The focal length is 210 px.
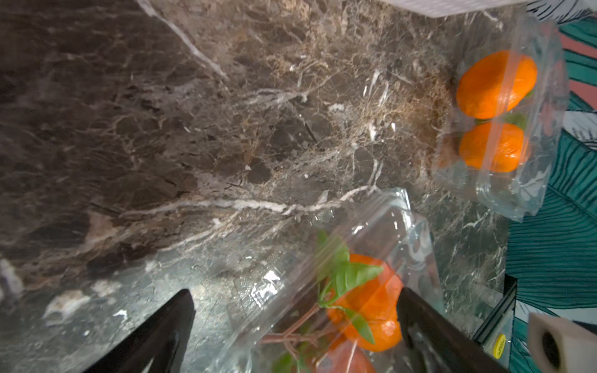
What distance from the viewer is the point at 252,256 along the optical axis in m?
0.145

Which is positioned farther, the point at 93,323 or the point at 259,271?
the point at 259,271

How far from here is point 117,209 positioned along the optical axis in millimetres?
104

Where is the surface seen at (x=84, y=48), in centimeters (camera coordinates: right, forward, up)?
(-9.2, 9.2, 5.5)

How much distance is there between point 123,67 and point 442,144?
0.306m

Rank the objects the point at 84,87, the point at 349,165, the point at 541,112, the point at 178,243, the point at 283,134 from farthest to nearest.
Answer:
1. the point at 541,112
2. the point at 349,165
3. the point at 283,134
4. the point at 178,243
5. the point at 84,87

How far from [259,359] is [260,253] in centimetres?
7.7

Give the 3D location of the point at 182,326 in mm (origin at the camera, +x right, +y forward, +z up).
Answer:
(-46, 87, -56)

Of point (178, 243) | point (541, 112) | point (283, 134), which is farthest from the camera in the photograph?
point (541, 112)

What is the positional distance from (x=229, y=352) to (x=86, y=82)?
0.549 feet

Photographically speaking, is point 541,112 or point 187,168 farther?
point 541,112

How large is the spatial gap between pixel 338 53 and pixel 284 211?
12.1 centimetres

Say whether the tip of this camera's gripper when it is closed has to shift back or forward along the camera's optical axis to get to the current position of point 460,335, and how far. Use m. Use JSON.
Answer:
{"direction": "back", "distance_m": 0.028}

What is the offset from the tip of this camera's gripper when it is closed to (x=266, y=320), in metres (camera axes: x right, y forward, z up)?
(-0.020, 0.061, -0.047)

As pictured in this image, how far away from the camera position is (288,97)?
145 mm

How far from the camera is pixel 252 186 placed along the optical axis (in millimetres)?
139

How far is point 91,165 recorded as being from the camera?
0.098 meters

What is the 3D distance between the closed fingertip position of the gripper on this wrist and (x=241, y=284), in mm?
61

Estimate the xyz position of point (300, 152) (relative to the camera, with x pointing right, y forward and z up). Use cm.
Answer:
(0.5, 15.4, 2.0)

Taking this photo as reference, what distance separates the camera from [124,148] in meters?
0.103

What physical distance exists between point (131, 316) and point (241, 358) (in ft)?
0.261

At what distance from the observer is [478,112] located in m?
0.231

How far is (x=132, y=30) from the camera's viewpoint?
3.91 inches

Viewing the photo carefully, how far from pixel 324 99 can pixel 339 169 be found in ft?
0.175

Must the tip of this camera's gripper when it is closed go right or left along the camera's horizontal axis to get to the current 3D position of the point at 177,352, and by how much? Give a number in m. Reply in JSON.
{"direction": "left", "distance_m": 0.046}

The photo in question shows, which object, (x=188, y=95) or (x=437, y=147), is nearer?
(x=188, y=95)

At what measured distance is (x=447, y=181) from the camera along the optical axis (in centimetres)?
27.1
